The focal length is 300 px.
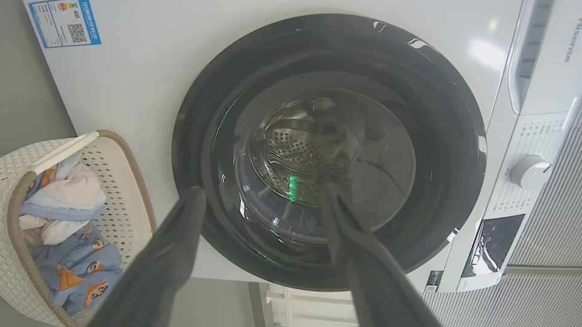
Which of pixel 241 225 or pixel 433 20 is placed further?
pixel 241 225

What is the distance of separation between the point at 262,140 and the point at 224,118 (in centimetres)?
10.1

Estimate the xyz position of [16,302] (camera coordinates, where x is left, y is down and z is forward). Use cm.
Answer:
(37.7, 19.2, 37.8)

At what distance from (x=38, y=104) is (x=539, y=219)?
2.105m

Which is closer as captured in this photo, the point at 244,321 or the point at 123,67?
the point at 123,67

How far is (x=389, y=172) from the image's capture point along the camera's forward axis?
520 millimetres

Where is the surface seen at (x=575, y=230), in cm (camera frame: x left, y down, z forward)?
(-151.0, 35.7, 163.2)

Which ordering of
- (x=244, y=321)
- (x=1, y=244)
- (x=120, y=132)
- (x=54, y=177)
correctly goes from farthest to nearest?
(x=244, y=321), (x=120, y=132), (x=54, y=177), (x=1, y=244)

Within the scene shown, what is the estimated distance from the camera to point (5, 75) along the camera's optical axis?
15.92 inches

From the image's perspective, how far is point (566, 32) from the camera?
15.35 inches

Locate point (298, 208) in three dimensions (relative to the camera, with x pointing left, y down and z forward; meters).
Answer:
(-0.015, 0.089, 0.593)

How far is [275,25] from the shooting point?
381 mm

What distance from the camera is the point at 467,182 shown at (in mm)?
455

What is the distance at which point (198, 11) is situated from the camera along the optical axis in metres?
0.399

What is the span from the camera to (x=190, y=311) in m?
1.035

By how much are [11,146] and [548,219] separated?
2.162 metres

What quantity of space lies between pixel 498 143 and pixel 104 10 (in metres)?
0.613

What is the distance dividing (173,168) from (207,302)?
36.12 inches

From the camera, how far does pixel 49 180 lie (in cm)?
41.2

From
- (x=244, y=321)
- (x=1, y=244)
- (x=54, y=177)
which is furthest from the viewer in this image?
(x=244, y=321)

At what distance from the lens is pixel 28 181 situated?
310mm

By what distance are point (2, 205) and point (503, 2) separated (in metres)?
0.639

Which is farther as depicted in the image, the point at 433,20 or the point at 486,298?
the point at 486,298
